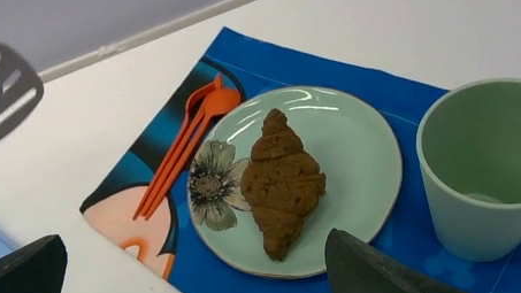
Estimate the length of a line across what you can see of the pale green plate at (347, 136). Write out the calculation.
Physical size ≈ 19.7 cm
Opposite edges: (202, 240), (385, 120)
Size in the image = sqrt((385 - 202)^2 + (240 - 120)^2) = 219 px
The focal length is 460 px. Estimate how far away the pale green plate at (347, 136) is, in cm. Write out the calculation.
Distance = focal length * physical size / size in the image = 460 * 19.7 / 219 = 41.4 cm
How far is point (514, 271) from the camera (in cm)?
33.0
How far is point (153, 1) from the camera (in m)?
0.608
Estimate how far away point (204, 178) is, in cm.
45.5
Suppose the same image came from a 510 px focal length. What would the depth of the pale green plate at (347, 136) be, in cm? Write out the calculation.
Distance = focal length * physical size / size in the image = 510 * 19.7 / 219 = 45.9 cm
